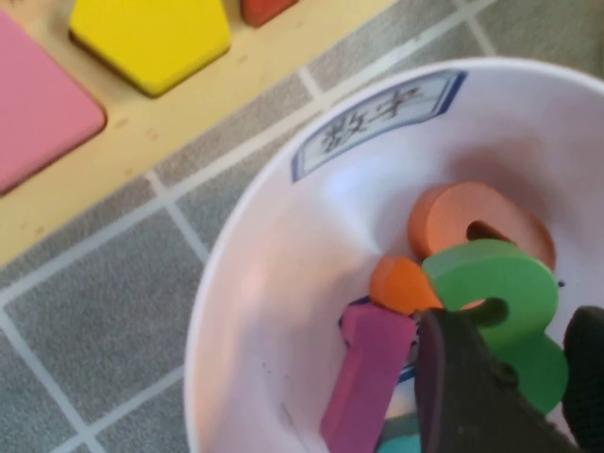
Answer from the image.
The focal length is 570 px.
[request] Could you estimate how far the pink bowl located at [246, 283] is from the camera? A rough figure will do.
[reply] 14 cm, roughly.
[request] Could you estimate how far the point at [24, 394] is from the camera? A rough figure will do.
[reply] 14 cm, roughly.
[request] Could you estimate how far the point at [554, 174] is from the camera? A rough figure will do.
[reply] 14 cm, roughly.
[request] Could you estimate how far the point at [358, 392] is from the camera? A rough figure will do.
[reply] 14 cm, roughly.
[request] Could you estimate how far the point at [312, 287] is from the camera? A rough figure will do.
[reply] 14 cm, roughly.
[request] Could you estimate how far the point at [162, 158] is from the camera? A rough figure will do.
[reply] 14 cm, roughly.
